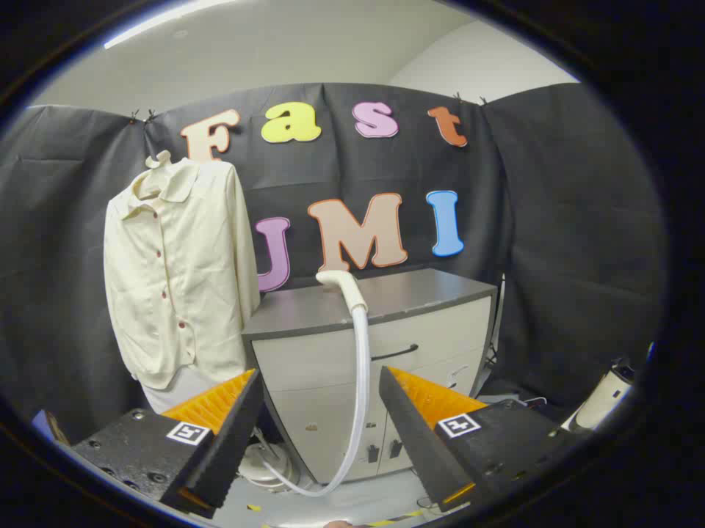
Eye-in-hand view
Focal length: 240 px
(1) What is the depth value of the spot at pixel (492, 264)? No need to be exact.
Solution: The depth is 93 cm.
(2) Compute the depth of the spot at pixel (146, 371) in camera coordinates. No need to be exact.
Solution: Roughly 37 cm from the viewpoint.
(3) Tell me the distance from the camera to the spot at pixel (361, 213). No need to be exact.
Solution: It's about 83 cm away.
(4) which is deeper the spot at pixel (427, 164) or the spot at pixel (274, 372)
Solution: Looks like the spot at pixel (427, 164).
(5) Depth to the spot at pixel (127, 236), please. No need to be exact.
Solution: Around 35 cm.
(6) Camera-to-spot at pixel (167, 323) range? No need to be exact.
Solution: That's 39 cm.
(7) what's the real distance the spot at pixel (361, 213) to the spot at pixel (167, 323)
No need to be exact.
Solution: About 72 cm apart.
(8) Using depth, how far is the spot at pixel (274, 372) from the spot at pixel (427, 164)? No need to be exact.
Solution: 95 cm or so.
